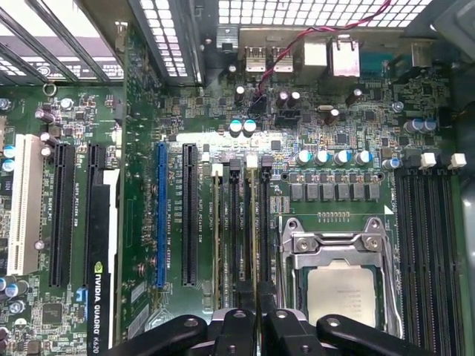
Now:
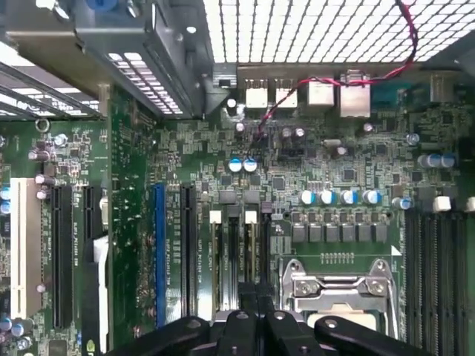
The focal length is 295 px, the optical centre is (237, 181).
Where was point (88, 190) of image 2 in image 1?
[93, 148]
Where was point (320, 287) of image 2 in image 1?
[319, 244]
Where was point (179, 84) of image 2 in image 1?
[191, 31]
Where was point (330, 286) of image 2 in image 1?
[328, 243]
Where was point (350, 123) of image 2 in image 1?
[341, 91]
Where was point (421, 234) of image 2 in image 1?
[410, 193]
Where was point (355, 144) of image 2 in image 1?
[346, 111]
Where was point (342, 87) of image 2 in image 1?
[334, 49]
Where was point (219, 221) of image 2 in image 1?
[221, 174]
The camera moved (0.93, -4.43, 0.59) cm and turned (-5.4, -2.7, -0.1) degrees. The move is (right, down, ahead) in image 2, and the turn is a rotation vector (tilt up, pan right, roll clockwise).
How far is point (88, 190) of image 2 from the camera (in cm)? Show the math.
Same point in image 1: (93, 148)
Lens distortion: small
Corrected for the turn = (93, 148) rotated by (5.4, 2.7, 0.1) degrees = (108, 120)
Shift in y = 120 − 190 = -70 px
Pixels from centre = 120 − 181 = -61 px
Depth = (focal length × move down − pixels from centre × move ahead) / shift = (295 × (-4.43) − (-61) × 0.59) / (-70) = (-1306.85 − (-35.99)) / (-70) = -1270.86 / (-70) = 18.2 cm
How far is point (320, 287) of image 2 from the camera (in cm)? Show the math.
Same point in image 1: (319, 244)
Lens distortion: small
Corrected for the turn = (319, 244) rotated by (5.4, 2.7, 0.1) degrees = (333, 216)
Shift in y = 216 − 287 = -71 px
Pixels from centre = 216 − 181 = 35 px
Depth = (focal length × move down − pixels from centre × move ahead) / shift = (295 × (-4.43) − 35 × 0.59) / (-71) = (-1306.85 − 20.65) / (-71) = -1327.5 / (-71) = 18.7 cm
